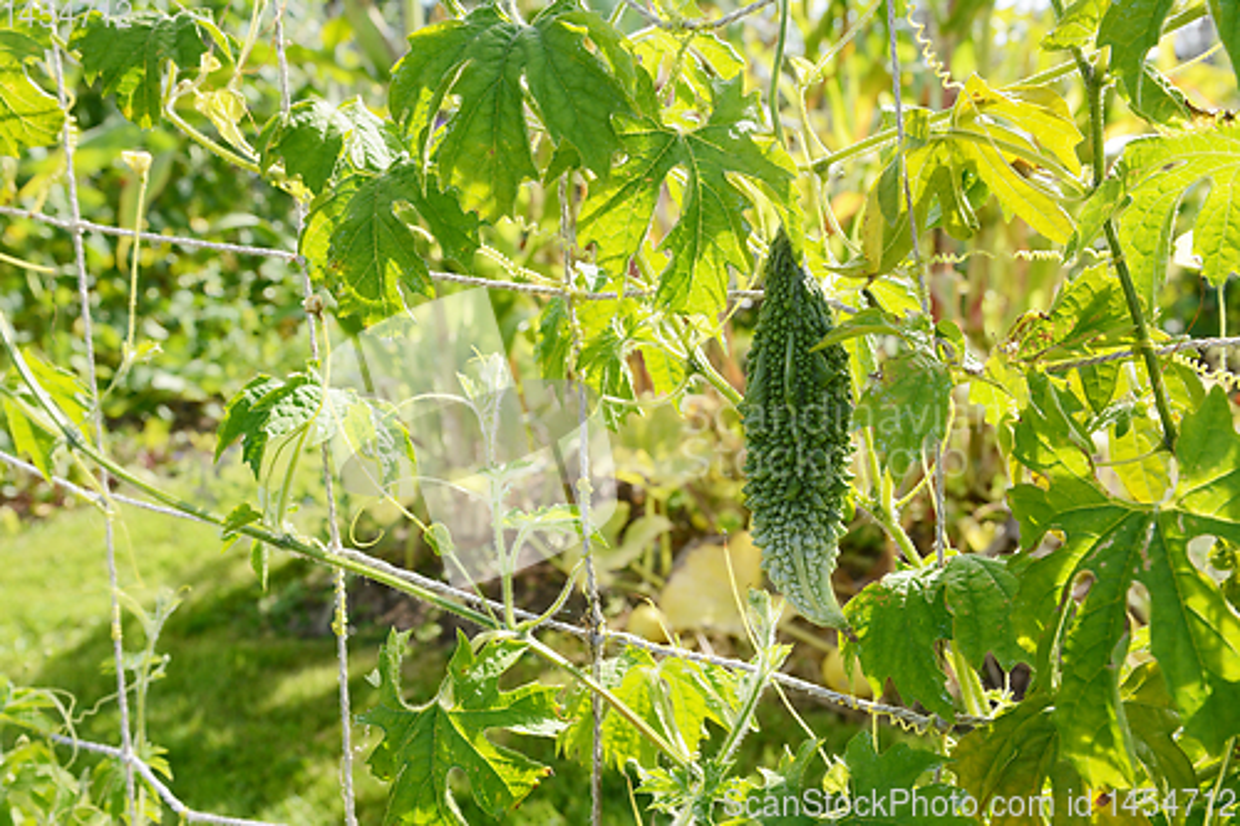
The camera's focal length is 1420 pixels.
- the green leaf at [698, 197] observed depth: 59.5cm
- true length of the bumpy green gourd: 16.5cm
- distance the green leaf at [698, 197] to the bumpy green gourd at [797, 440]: 11.0cm
